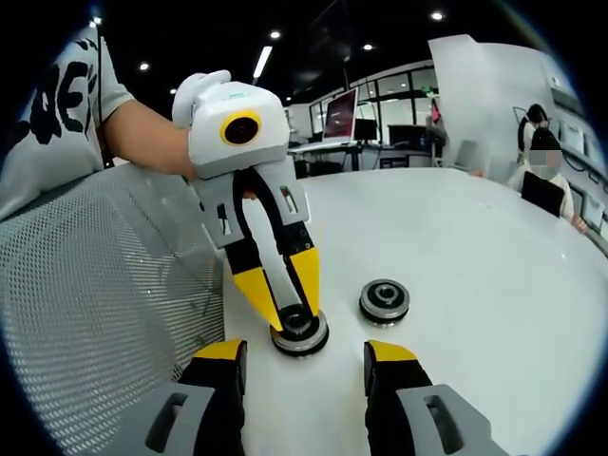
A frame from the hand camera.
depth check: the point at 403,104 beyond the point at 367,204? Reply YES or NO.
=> YES
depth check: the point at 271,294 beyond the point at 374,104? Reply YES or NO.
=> NO
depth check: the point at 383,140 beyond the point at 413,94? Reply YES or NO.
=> YES
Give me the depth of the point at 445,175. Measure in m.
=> 0.68
